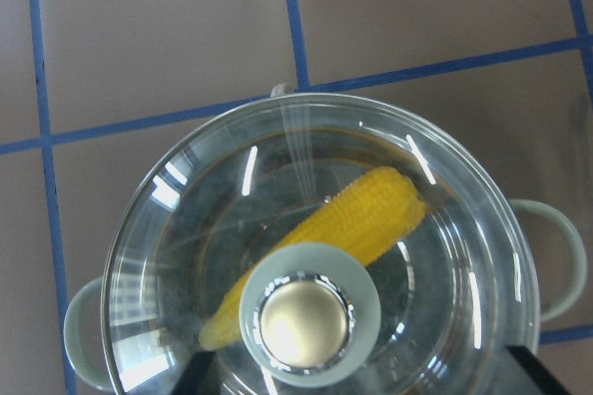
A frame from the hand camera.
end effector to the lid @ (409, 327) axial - 0.16 metres
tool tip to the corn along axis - 0.14 metres
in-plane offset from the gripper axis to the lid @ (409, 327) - right by 0.05 metres, then down by 0.05 metres
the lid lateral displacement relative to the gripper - right by 0.05 metres
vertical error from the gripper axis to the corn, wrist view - up by 0.03 metres
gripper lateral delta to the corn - right by 0.02 metres
